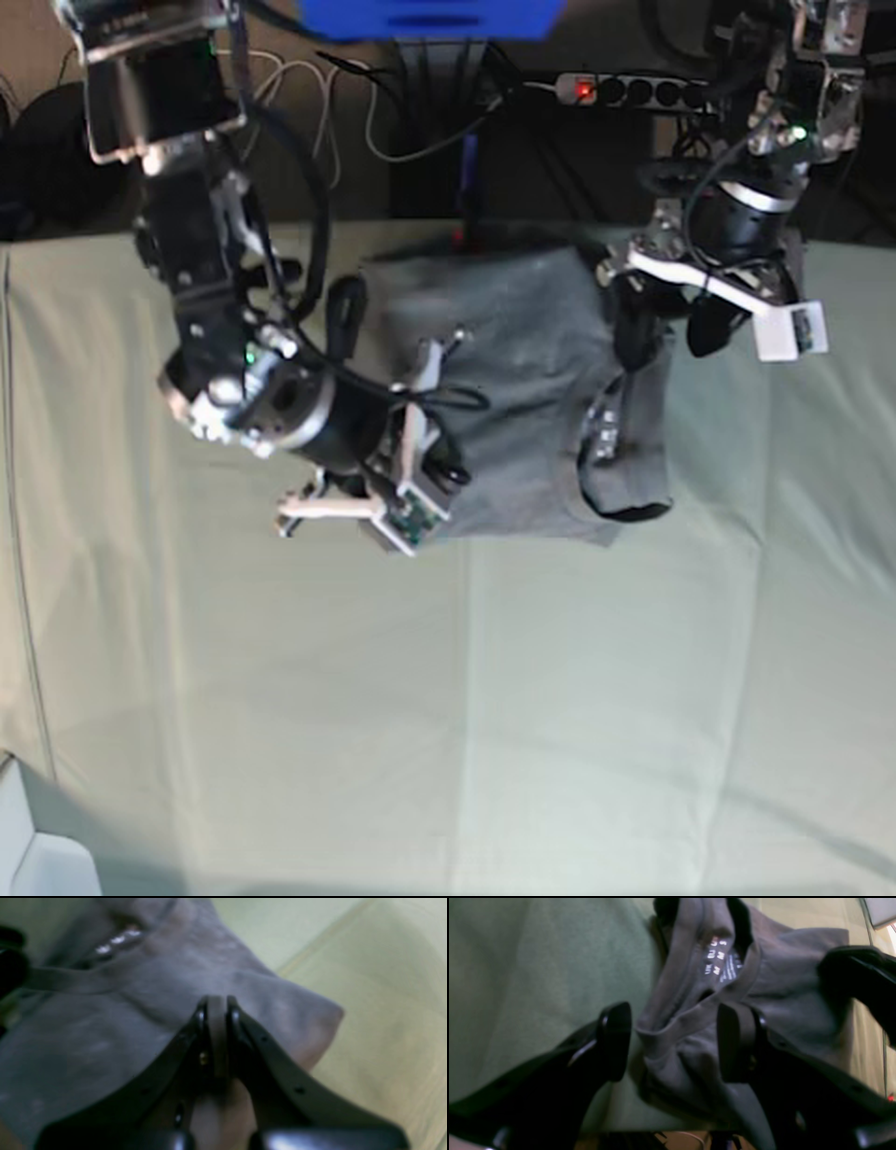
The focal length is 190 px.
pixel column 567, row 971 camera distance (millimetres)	141
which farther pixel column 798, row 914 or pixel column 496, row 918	pixel column 798, row 914
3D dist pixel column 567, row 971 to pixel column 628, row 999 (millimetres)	49
